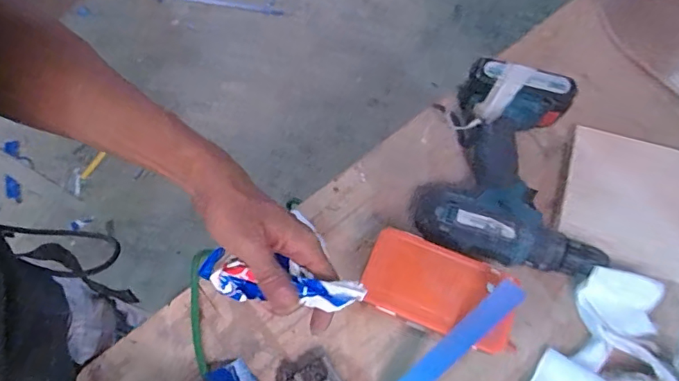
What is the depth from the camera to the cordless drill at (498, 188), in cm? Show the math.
Opposite edges: (510, 62), (510, 266)
Real size parallel to the image plane: about 22.0 cm
Size in the image = 266 - 62 = 204 px
Focal length: about 500 px
Distance from the camera = focal length * real size / size in the image = 500 * 22.0 / 204 = 53.9 cm
